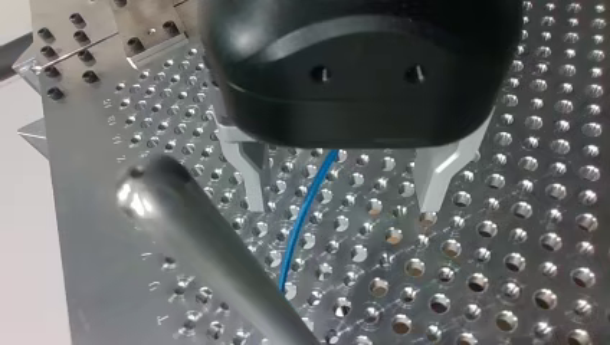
From the camera, how far is the point at <249, 259>? Answer in a sentence.
Answer: The camera is 3.7 in from the point at <249, 259>.
Between the point at <85, 26> and the point at <594, 168>, how far is it? Tell me briefly.
Answer: roughly 15.7 in
Distance of the point at <177, 29> from the lens? Tell me briefly.
Answer: Depth: 13.6 in.
Am I right that the point at <594, 168> is closer to the camera than the point at <85, 26>, or not? Answer yes or no.
Answer: Yes
